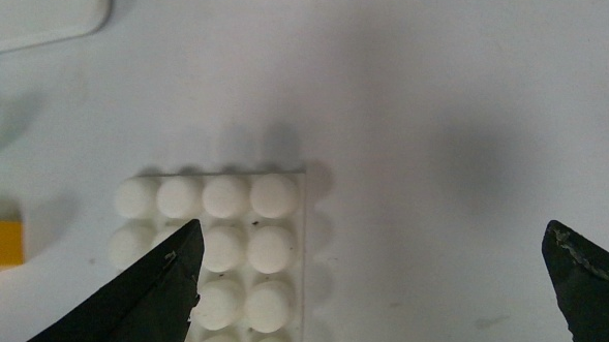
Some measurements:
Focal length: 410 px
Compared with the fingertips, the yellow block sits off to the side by 0.233 m to the left.
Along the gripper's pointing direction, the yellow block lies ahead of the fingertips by 0.139 m.
